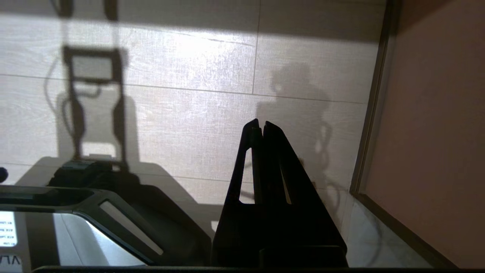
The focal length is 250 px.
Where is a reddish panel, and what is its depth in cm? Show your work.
Location: (435, 133)
Edges: (425, 16), (425, 240)
Span in pixels = 240 - 16 = 224 px
True span ~ 34.0 cm
Distance from the camera = focal length * true span / span in pixels = 250 * 34.0 / 224 = 37.9 cm
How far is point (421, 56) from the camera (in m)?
0.387
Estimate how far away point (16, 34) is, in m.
0.499
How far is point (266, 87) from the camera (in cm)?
51.6
